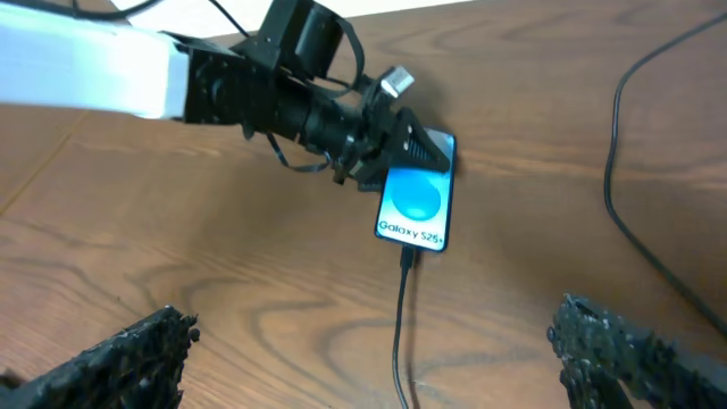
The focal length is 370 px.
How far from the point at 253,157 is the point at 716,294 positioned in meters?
0.538

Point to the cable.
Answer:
[399, 318]

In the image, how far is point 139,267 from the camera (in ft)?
1.695

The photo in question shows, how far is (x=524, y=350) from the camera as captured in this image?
0.307 metres

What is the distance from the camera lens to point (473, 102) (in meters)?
0.474

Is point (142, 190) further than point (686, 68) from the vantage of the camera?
Yes

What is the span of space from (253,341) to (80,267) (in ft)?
1.182

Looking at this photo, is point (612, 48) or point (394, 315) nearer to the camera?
point (394, 315)

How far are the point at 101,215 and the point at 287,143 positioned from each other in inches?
13.79

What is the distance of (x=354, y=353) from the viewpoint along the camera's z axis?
353mm

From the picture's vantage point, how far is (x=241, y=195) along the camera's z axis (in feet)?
1.727

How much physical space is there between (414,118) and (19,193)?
85.0 centimetres

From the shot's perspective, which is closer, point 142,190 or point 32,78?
point 32,78

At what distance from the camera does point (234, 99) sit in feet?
0.981

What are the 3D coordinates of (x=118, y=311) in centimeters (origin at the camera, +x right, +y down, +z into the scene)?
(-32.1, 14.5, 48.5)

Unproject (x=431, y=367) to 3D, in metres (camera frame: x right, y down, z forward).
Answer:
(0.063, 0.145, 0.324)

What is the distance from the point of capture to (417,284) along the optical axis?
369 mm

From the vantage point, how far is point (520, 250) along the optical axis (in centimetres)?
35.2
